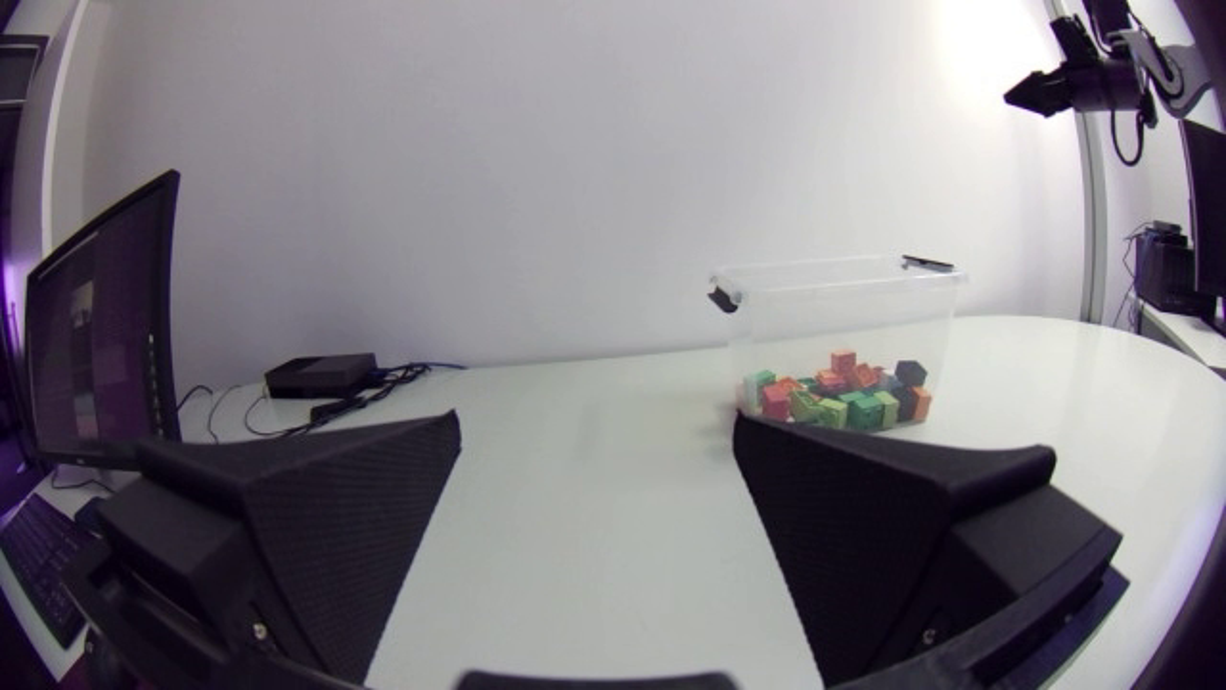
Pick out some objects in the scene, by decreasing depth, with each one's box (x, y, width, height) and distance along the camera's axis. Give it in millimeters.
1. black power adapter box: [264, 353, 113, 46], 695 mm
2. colored cube: [789, 391, 31, 33], 402 mm
3. colored cube: [761, 383, 30, 39], 402 mm
4. colored cube: [818, 399, 31, 30], 400 mm
5. colored cube: [874, 391, 26, 38], 396 mm
6. colored cube: [847, 395, 36, 36], 396 mm
7. colored cube: [816, 370, 33, 27], 392 mm
8. colored cube: [849, 364, 30, 25], 384 mm
9. colored cube: [829, 349, 27, 27], 380 mm
10. colored cube: [895, 360, 32, 27], 379 mm
11. clear plastic box: [711, 255, 254, 176], 374 mm

